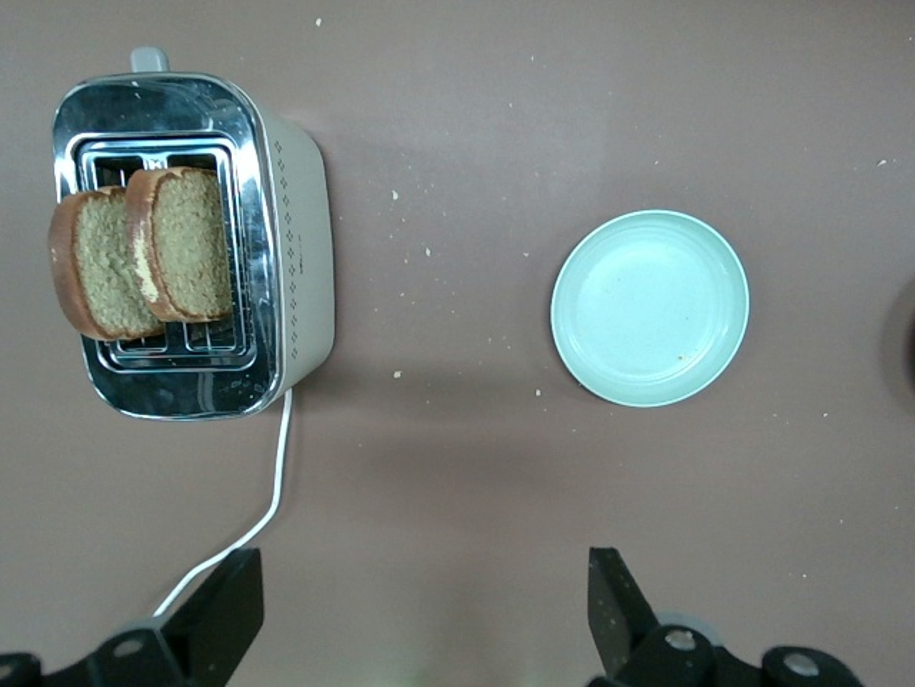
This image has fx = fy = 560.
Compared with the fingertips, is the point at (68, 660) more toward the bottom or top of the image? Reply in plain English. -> The point at (68, 660) is nearer the bottom of the image than the fingertips.
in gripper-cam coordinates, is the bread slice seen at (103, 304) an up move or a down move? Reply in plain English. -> Shift up.
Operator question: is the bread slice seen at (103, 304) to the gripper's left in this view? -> yep
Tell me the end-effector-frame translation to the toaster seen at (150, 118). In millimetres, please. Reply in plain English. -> You'd move 202 millimeters left, 200 millimeters up and 227 millimeters forward.
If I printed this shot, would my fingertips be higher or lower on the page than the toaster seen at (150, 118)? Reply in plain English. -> The fingertips are lower in the shot.
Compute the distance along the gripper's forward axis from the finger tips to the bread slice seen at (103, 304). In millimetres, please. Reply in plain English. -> About 211 millimeters.
